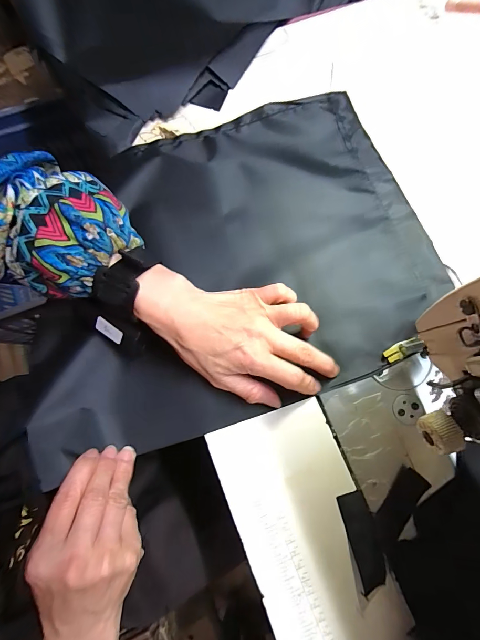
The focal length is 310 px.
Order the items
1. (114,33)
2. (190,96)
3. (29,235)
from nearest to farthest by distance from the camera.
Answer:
(29,235), (190,96), (114,33)

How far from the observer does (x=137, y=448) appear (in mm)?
296

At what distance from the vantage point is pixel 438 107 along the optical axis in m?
0.457

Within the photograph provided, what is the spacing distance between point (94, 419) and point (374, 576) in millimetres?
274

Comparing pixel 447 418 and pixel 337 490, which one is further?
pixel 337 490

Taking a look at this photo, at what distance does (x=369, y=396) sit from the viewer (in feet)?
0.955

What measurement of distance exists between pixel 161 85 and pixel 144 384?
339mm

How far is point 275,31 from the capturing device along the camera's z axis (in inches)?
15.46

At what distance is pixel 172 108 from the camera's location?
0.364 m

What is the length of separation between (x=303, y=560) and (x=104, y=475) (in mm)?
182

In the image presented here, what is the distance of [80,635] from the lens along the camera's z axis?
0.224m

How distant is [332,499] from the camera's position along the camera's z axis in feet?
0.885

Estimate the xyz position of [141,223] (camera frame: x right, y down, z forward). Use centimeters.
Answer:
(-10.4, -10.1, 32.7)

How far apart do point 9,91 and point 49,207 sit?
0.792 metres

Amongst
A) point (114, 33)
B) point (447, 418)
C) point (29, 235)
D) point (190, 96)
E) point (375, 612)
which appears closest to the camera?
point (447, 418)

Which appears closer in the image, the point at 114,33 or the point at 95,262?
the point at 95,262

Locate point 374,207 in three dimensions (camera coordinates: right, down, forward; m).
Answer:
(0.141, -0.118, 0.326)

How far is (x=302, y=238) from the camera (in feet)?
1.069

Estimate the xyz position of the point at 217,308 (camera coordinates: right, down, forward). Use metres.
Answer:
(-0.019, -0.010, 0.270)

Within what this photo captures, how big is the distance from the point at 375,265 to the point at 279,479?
0.224 meters

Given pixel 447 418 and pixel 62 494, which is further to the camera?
pixel 62 494

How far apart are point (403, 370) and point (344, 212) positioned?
0.171 metres

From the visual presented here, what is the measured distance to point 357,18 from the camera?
0.404 meters
